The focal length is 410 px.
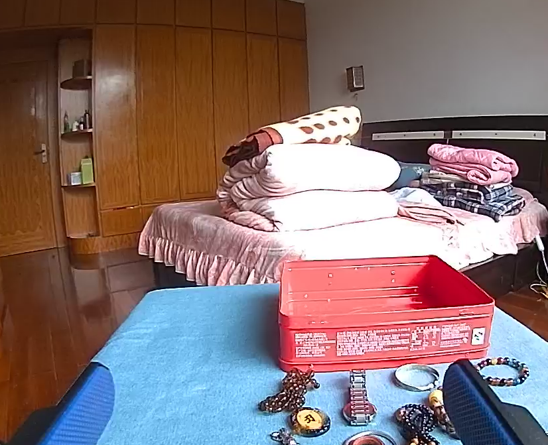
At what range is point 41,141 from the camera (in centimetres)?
346.1

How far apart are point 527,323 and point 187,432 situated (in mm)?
1789

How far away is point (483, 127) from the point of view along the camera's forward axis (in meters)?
2.622

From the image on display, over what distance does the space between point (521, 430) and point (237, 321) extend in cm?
52.4

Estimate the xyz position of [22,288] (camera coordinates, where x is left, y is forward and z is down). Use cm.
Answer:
(178.0, 246.8, 43.9)

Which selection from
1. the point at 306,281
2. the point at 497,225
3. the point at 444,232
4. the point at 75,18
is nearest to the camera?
the point at 306,281

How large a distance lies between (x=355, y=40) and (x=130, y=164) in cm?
244.3

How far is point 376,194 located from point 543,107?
163.3 centimetres

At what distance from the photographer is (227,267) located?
1.587 metres

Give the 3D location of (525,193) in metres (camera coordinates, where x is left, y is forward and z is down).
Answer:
(-1.546, 2.168, -0.201)

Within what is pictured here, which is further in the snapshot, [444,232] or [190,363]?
[444,232]

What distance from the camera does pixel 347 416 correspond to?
13.00 inches

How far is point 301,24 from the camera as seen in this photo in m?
4.223

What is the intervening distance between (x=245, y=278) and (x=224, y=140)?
8.770 ft

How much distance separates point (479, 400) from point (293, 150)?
1.409 metres

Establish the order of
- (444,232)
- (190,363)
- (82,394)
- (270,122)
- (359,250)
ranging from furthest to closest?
1. (270,122)
2. (444,232)
3. (359,250)
4. (190,363)
5. (82,394)

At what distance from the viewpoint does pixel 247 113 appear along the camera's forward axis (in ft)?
13.169

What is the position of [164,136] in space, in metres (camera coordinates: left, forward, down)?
(1.006, 3.607, -0.793)

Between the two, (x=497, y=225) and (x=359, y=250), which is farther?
(x=497, y=225)

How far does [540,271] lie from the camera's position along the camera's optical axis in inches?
79.70

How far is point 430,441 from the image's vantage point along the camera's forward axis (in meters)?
0.271

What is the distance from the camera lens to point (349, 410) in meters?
0.340

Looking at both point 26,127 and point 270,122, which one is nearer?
point 26,127
